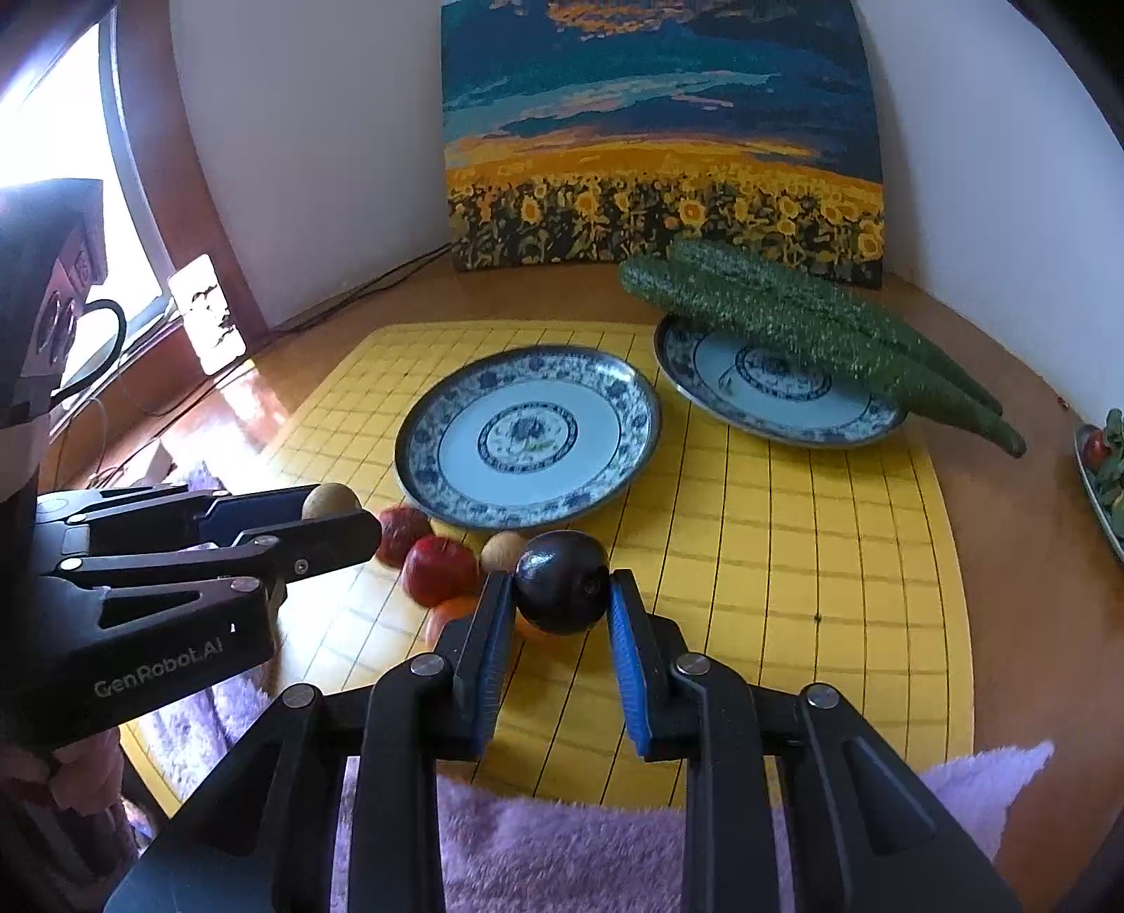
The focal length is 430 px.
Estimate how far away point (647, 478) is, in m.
0.214
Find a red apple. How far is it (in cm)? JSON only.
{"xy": [439, 569], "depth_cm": 16.1}
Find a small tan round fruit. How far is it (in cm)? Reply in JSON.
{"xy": [329, 498], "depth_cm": 14.0}
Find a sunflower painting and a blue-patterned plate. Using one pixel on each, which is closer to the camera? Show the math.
Sunflower painting: pixel (606, 131), depth ~ 34.5 cm
Blue-patterned plate: pixel (525, 439), depth ~ 23.9 cm
Comparison: 23.9 < 34.5
Answer: blue-patterned plate
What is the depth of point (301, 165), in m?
0.373
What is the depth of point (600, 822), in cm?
10.2
